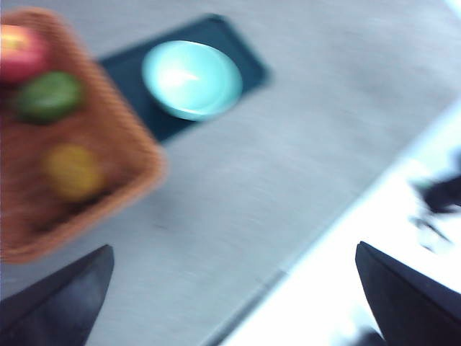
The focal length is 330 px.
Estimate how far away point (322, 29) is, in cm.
66.4
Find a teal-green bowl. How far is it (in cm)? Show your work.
Location: (194, 81)
Endpoints: (141, 71), (241, 91)
Apparent span = √((241 - 141)² + (91 - 71)²) = 102 px
True span ≈ 16.1 cm
Distance = focal length × true span / apparent span = 330 × 16.1 / 102 = 52.1 cm
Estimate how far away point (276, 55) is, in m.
0.603
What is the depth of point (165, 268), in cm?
41.2
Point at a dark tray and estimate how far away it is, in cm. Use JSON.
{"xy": [212, 30], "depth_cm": 57.9}
